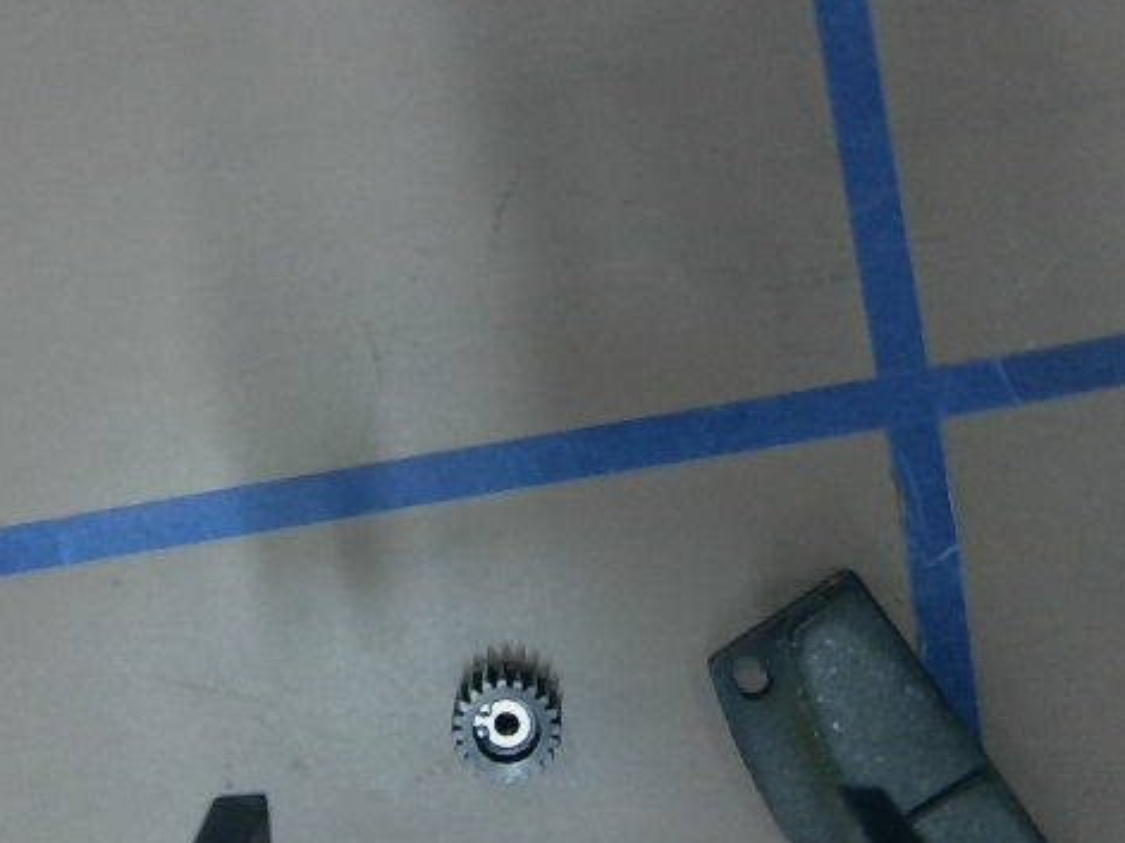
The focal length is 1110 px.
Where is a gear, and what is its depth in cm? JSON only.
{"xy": [507, 717], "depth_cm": 22.5}
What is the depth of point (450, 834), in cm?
22.8
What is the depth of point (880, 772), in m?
0.213
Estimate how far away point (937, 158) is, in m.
0.211
